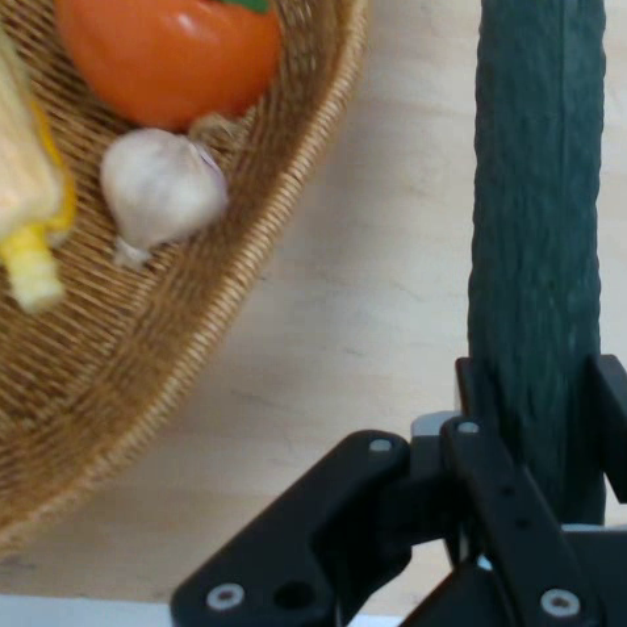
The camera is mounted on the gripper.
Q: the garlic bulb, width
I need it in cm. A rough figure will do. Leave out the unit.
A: 5
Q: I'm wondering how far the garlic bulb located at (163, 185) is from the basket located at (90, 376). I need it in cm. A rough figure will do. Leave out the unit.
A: 9
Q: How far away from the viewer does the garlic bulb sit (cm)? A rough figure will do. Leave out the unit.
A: 31
